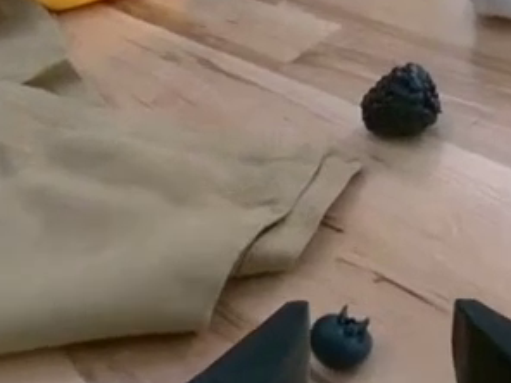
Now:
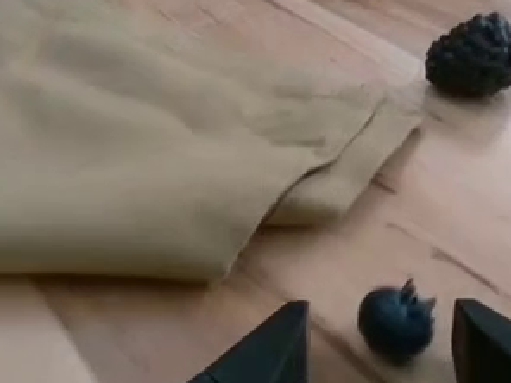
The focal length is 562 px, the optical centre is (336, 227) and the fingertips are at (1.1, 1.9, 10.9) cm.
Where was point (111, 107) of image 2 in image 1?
[107, 197]
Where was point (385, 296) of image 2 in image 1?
[327, 322]
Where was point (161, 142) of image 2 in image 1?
[150, 219]
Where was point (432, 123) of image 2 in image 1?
[372, 164]
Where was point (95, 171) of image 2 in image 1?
[99, 253]
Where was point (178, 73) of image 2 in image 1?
[160, 157]
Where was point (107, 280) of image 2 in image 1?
[118, 339]
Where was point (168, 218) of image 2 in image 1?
[159, 283]
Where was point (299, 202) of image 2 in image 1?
[260, 254]
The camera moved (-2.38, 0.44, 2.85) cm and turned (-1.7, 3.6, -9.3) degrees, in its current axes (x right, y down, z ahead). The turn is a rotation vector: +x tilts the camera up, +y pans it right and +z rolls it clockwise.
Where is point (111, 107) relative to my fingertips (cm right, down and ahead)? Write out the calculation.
Same point in image 1: (107, 197)
Lens distortion: small
Without the rotation = (107, 197) rotated by (1.7, -3.6, 9.3) degrees = (74, 139)
Parallax in x = 74 - 111 = -37 px
Pixels from centre = 74 - 336 = -262 px
Depth = (focal length * move right - pixels from centre * move ahead) / parallax = (562 * (-2.38) - (-262) * 2.85) / (-37) = (-1337.56 - (-746.7)) / (-37) = -590.86 / (-37) = 16.0 cm
Right of the camera = (x - centre x) * depth / focal length = (111 - 336) * 16.0 / 562 = -6.4 cm
Down from the camera = (y - centre y) * depth / focal length = (107 - 227) * 16.0 / 562 = -3.4 cm
From the fingertips = (right, down, depth) - fingertips = (-6.4, -3.4, 16.0) - (1.1, 1.9, 10.9) = (-7.5, -5.3, 5.1) cm
If I closed now, would that point be between the fingertips? no
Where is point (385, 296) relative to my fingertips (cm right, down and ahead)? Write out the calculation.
Same point in image 1: (327, 322)
Lens distortion: small
Without the rotation = (327, 322) rotated by (1.7, -3.6, 9.3) degrees = (278, 300)
Parallax in x = 278 - 385 = -107 px
Pixels from centre = 278 - 336 = -58 px
Depth = (focal length * move right - pixels from centre * move ahead) / parallax = (562 * (-2.38) - (-58) * 2.85) / (-107) = (-1337.56 - (-165.3)) / (-107) = -1172.26 / (-107) = 11.0 cm
Right of the camera = (x - centre x) * depth / focal length = (385 - 336) * 11.0 / 562 = 1.0 cm
Down from the camera = (y - centre y) * depth / focal length = (296 - 227) * 11.0 / 562 = 1.4 cm
From the fingertips = (right, down, depth) - fingertips = (1.0, 1.4, 11.0) - (1.1, 1.9, 10.9) = (-0.1, -0.5, 0.1) cm
If I closed now, would that point be between the fingertips? yes
